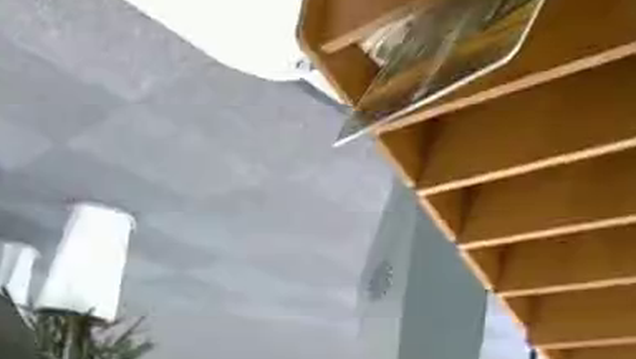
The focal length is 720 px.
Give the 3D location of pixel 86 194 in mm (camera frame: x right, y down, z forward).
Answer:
(-878, 70, 2998)

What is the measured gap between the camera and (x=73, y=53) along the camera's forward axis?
6.594 feet

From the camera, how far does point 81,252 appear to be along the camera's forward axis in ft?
10.064

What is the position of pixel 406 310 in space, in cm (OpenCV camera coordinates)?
(17.4, 25.6, 138.4)

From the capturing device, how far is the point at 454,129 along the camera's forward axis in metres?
0.229

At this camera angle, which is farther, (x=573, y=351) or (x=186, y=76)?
(x=186, y=76)

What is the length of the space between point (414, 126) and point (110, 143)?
237.1 centimetres

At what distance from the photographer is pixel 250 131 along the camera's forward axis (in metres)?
2.206

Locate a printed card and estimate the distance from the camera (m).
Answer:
[456, 32], 0.167 m

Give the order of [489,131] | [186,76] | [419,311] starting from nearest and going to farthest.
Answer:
[489,131], [419,311], [186,76]

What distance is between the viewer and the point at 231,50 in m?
0.295

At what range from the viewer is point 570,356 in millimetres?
258

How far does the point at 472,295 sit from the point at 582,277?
4.215 feet

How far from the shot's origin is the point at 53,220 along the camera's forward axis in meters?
3.387

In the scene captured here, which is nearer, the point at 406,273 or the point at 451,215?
the point at 451,215

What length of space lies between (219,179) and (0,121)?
68.4 cm

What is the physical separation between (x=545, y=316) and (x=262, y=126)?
6.348 ft

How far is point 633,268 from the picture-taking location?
209mm
